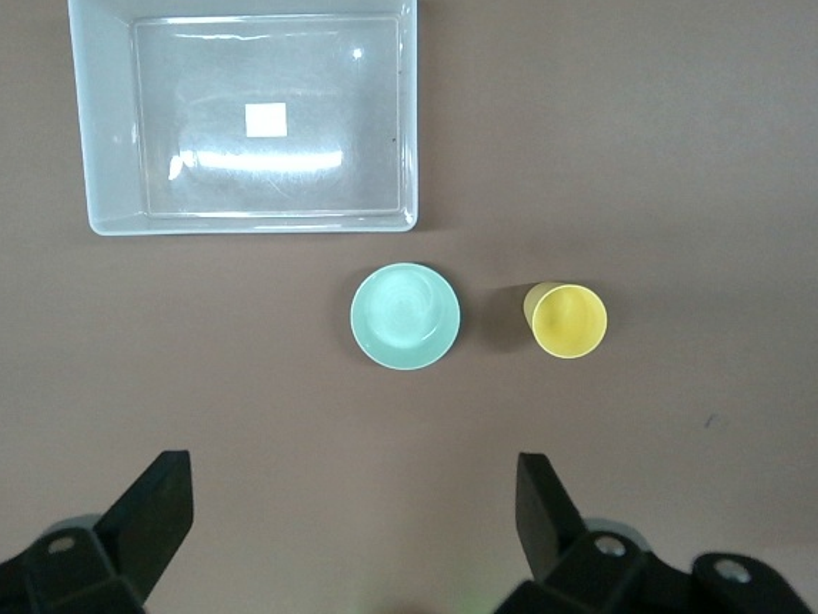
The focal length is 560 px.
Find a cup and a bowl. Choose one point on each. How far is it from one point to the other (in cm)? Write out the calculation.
Cup: pixel (568, 320), depth: about 61.7 cm
Bowl: pixel (406, 316), depth: about 64.7 cm
Offset across the image: about 18.1 cm
Depth offset = 64.7 - 61.7 = 3.0 cm
Total distance = sqrt(offset across the image^2 + depth offset^2) = sqrt(18.1^2 + 3.0^2) = 18.3 cm
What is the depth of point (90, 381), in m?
0.662
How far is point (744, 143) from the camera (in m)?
0.612
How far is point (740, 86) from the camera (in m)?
0.602
